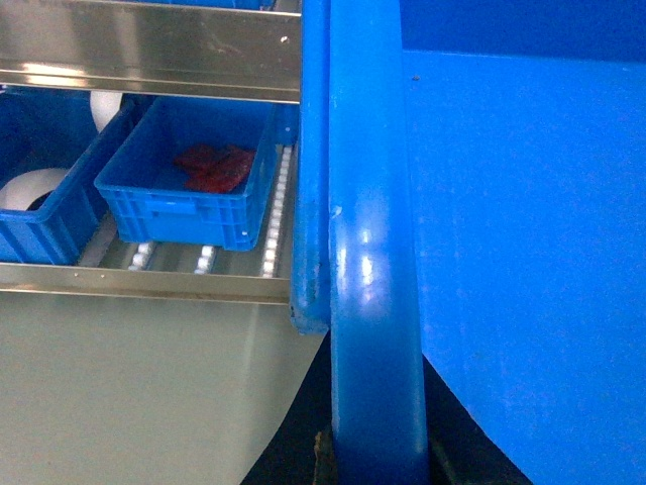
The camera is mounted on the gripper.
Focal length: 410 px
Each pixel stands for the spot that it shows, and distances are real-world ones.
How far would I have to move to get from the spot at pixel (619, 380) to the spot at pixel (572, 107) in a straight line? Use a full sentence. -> As the crow flies, the spot at pixel (619, 380) to the spot at pixel (572, 107) is 0.178 meters.
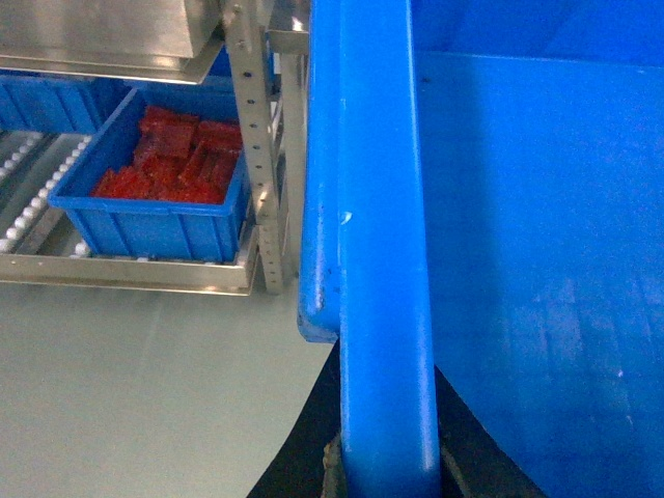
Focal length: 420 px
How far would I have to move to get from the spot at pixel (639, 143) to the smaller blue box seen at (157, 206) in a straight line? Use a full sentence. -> As the crow flies, the spot at pixel (639, 143) to the smaller blue box seen at (157, 206) is 0.769 meters.
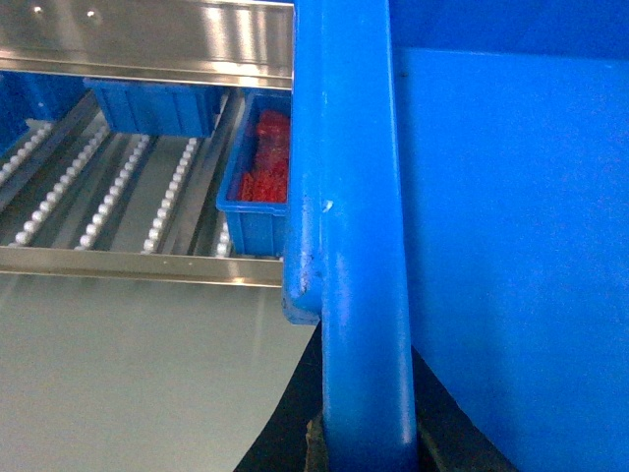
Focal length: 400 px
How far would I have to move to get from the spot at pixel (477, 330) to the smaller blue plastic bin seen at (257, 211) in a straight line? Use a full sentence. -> As the crow flies, the spot at pixel (477, 330) to the smaller blue plastic bin seen at (257, 211) is 0.636 meters.
